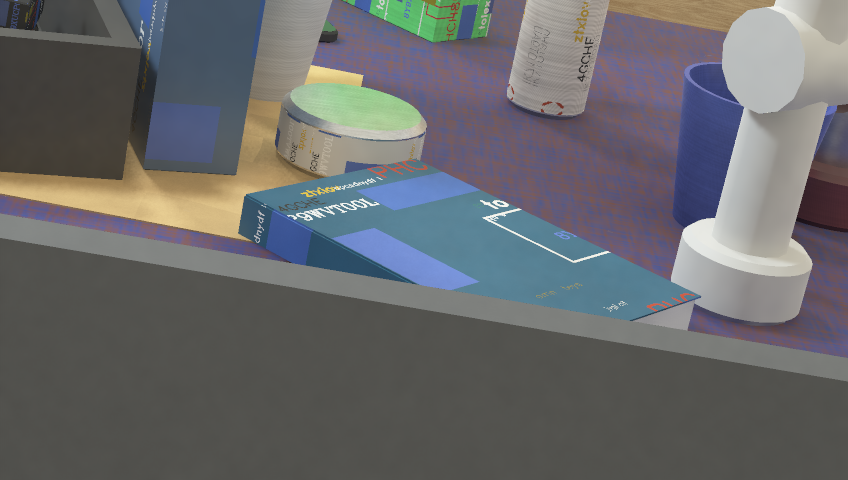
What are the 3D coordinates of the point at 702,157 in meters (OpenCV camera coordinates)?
(0.161, -0.048, 1.185)

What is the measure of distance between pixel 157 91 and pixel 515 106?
1.066 ft

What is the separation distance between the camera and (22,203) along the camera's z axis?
1055 mm

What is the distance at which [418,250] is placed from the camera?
1.04 metres

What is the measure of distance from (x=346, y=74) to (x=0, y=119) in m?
0.33

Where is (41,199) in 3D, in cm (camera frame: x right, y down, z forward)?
(-19.8, -2.1, 106.2)

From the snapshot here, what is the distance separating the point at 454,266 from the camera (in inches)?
40.39

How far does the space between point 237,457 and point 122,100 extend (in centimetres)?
43.3

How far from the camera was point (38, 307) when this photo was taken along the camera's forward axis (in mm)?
672

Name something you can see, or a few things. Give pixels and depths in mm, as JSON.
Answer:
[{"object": "can", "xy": [346, 129], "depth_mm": 1152}]

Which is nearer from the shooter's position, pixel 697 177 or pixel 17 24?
pixel 17 24

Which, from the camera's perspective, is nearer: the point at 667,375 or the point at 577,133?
the point at 667,375

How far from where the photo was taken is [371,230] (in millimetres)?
1049

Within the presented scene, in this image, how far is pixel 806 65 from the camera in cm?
103.1

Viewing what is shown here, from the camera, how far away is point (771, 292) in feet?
3.55

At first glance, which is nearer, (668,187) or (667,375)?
(667,375)

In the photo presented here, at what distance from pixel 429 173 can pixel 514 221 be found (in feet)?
0.23

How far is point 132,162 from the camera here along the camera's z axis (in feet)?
3.73
